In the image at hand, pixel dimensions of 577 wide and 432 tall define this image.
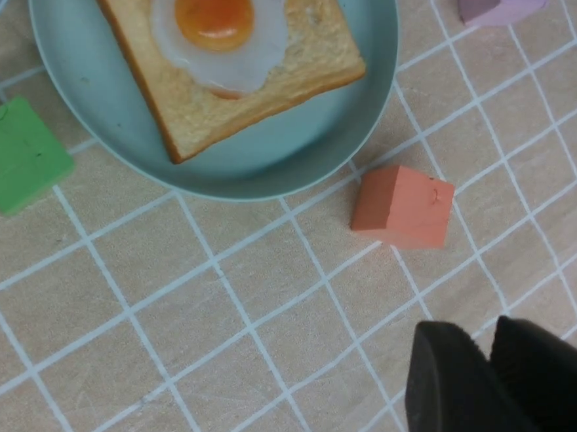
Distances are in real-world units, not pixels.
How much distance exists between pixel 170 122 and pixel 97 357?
0.376ft

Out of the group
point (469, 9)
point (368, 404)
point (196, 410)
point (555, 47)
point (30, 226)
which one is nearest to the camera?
point (30, 226)

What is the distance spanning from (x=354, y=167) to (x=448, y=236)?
0.073 m

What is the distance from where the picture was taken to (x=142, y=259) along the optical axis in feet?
0.924

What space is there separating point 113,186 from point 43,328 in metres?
0.073

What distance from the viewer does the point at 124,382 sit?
0.899ft

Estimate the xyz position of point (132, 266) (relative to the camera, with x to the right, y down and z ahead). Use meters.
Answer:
(-0.075, 0.024, 0.279)

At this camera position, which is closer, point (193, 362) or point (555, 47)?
point (193, 362)

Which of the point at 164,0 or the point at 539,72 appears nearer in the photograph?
the point at 164,0

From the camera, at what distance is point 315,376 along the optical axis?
1.027 feet

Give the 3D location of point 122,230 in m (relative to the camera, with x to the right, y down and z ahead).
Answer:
(-0.079, 0.007, 0.279)

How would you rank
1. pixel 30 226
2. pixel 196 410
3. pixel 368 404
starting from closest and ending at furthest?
1. pixel 30 226
2. pixel 196 410
3. pixel 368 404

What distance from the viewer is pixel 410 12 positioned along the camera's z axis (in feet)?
1.167

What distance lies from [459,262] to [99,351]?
0.210 metres

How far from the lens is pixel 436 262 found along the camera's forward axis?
1.152ft

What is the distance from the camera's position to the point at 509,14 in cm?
36.1

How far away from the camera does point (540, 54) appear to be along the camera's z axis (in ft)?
1.295

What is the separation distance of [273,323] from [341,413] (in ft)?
0.203

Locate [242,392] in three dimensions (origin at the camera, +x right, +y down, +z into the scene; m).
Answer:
(-0.023, 0.089, 0.297)

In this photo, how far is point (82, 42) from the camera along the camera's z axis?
0.276 metres

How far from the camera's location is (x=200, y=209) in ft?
0.968

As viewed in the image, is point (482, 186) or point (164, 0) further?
point (482, 186)

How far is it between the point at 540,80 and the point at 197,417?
11.66 inches
